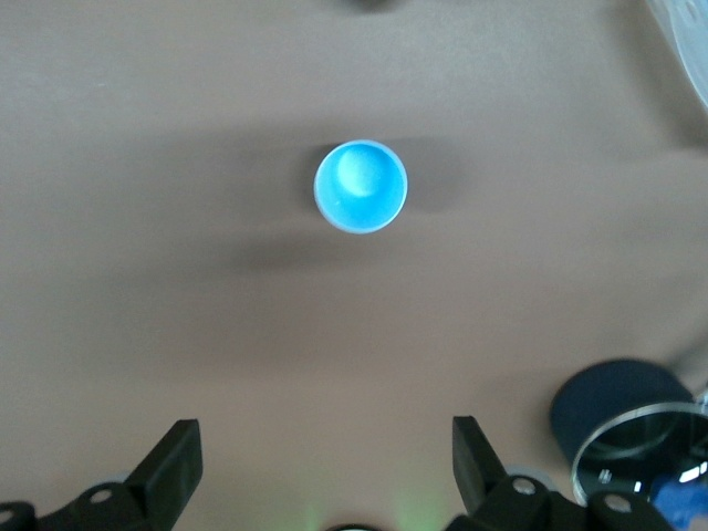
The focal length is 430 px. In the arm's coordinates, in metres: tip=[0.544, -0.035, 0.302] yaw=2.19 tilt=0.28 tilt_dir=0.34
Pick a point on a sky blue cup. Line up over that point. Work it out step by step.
Sky blue cup: pixel (360, 179)
Spot straight below the gripper: (362, 236)
Gap right in the image ≈ -0.006 m
Gap up in the image ≈ 0.037 m
Image right, in the arm's axes = (cos(yaw), sin(yaw)) = (cos(2.19), sin(2.19)) = (-0.580, 0.814)
Image up, in the arm's axes = (-sin(yaw), cos(yaw)) = (-0.814, -0.580)
Move = gap right × image right + gap up × image up = -0.006 × (-0.580, 0.814) + 0.037 × (-0.814, -0.580) = (-0.027, -0.026) m
Target = tip + move = (0.544, -0.035) + (-0.027, -0.026) = (0.517, -0.061) m
Length of the move = √((-0.027)² + (-0.026)²) = 0.037 m
Lined up already (within 0.02 m)? 0.037 ≥ 0.02, so no
